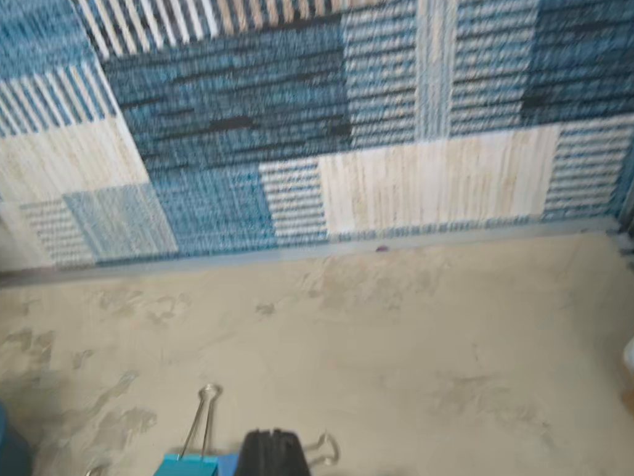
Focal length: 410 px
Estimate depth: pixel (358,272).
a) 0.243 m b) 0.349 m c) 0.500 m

c

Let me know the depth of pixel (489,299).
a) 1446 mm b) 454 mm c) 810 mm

b

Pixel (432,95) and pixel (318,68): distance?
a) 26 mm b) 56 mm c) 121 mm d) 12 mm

c

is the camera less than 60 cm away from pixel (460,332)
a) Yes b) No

a

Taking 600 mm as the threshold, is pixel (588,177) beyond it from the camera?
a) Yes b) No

b

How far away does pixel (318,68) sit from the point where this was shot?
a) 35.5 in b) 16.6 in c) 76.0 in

b

